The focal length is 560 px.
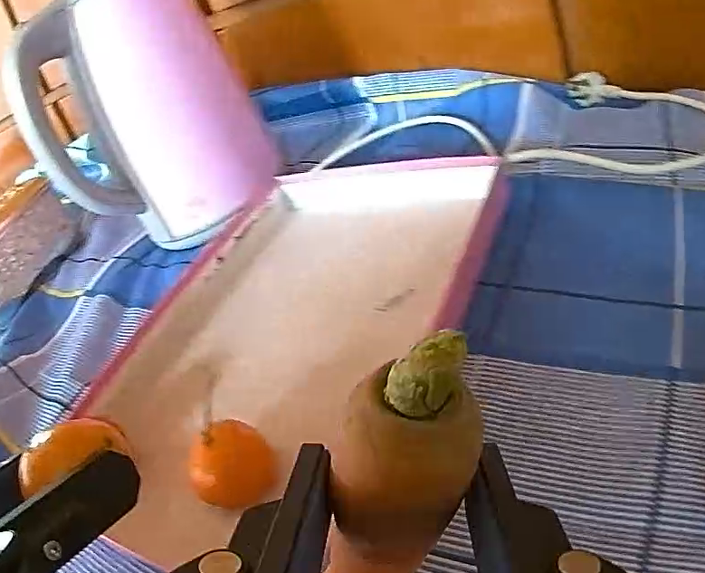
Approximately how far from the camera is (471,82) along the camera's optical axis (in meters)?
0.486

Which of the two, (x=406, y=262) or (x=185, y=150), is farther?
(x=185, y=150)

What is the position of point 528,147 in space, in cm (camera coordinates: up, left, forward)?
(10.9, -13.5, 40.6)

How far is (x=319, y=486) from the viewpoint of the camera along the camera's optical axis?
104 millimetres

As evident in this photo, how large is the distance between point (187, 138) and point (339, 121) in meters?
0.193

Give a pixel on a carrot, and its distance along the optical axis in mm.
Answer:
(401, 466), 100 mm

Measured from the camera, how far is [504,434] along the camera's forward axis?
226 millimetres

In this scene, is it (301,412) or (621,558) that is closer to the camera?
(621,558)

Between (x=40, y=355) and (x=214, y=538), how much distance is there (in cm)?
29.4

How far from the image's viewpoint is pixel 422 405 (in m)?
0.104

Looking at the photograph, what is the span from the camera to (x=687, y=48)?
0.386 m

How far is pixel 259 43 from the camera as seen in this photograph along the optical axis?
577mm

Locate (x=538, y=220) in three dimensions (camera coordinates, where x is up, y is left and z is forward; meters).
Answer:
(0.042, -0.116, 0.333)

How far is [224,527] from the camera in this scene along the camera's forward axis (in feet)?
0.744

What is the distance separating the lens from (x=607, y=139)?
0.368m

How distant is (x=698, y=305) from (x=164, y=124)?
38.4 cm

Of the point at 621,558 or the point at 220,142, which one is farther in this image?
the point at 220,142

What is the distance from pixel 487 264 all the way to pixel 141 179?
0.924ft
